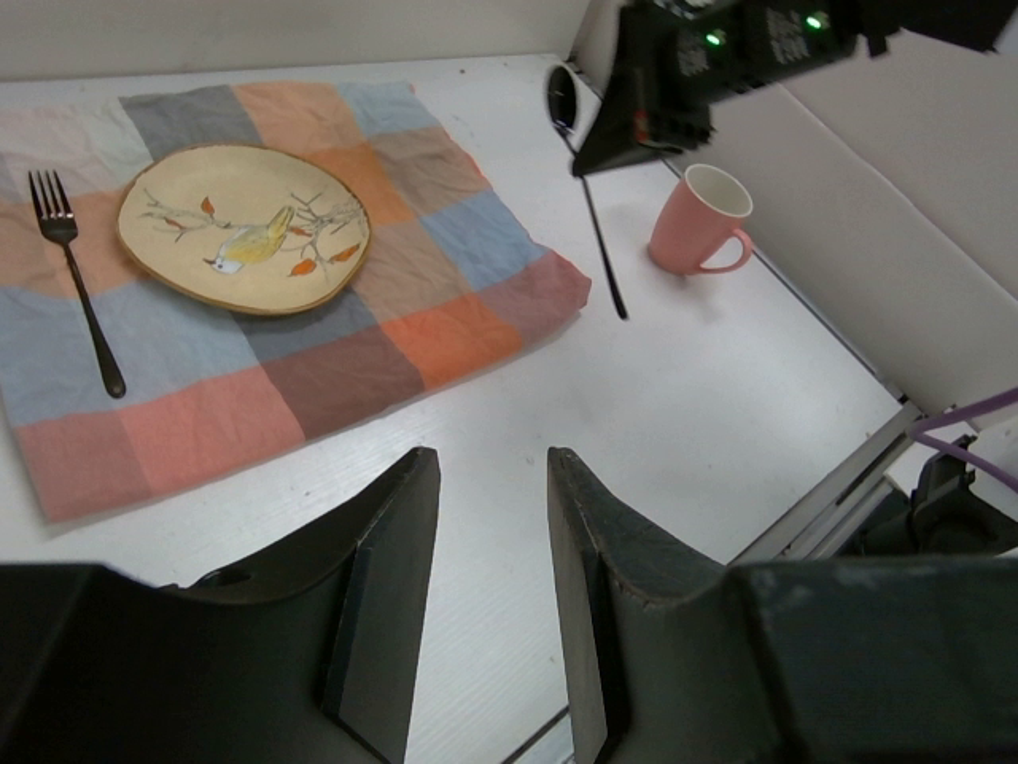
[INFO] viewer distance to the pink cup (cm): 64.1
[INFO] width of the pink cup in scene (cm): 10.0
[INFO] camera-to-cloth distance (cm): 57.6
